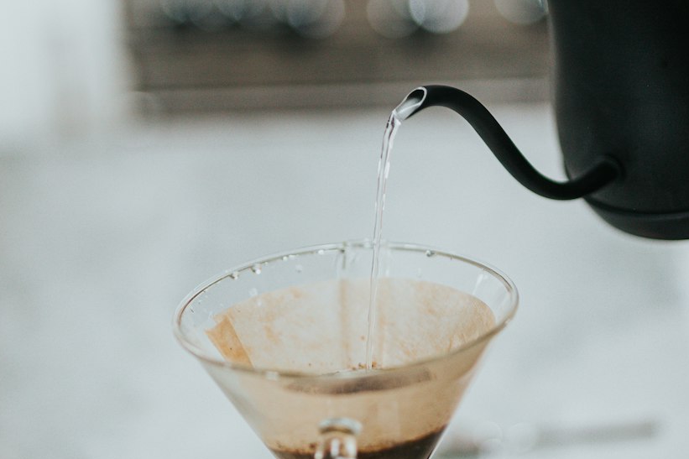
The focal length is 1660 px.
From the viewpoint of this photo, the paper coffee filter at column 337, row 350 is 60 cm away.
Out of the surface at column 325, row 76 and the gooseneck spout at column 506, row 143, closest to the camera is the gooseneck spout at column 506, row 143.
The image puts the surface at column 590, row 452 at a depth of 86 cm.
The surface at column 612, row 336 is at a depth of 99 cm.
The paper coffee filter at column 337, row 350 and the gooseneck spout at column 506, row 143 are 10 cm apart.
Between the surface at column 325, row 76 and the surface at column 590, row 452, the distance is 158 cm.
